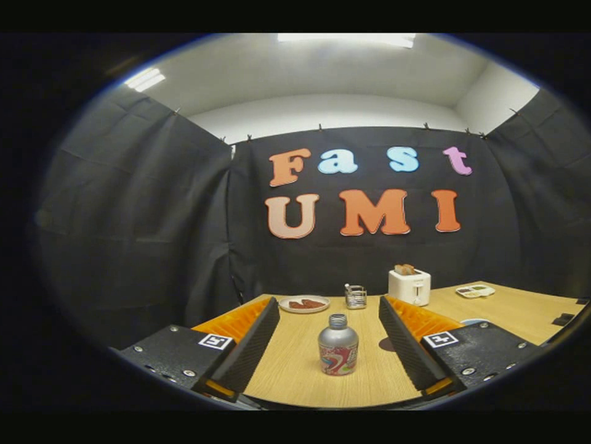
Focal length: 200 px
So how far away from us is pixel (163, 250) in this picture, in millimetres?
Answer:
770 mm.
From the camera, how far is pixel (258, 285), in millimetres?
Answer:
1021 mm.
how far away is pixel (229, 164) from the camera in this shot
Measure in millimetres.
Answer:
1190 mm.
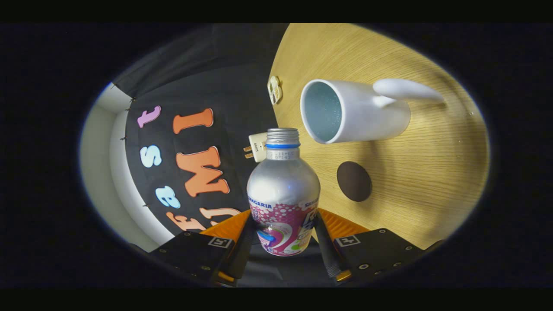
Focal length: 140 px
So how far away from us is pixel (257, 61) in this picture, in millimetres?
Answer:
548 mm.
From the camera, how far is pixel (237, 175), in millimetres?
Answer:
724 mm.
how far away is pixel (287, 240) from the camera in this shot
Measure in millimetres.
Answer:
109 mm.
